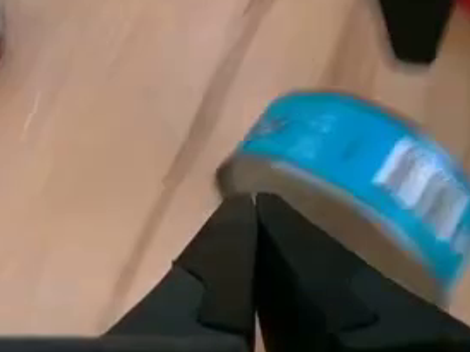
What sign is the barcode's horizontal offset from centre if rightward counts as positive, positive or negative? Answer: positive
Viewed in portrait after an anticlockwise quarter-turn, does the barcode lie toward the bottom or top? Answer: top
